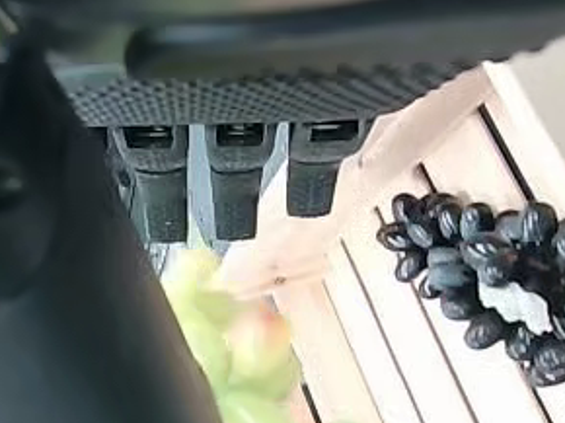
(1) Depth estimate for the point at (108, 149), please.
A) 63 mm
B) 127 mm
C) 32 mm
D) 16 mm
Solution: B
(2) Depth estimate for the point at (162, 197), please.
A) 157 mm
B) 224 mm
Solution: A
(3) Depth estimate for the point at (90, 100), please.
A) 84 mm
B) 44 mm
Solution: A
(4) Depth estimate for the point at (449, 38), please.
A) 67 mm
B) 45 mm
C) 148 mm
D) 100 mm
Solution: A
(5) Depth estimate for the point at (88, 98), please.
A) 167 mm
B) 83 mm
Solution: B
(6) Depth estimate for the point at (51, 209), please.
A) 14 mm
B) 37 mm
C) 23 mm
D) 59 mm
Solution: D
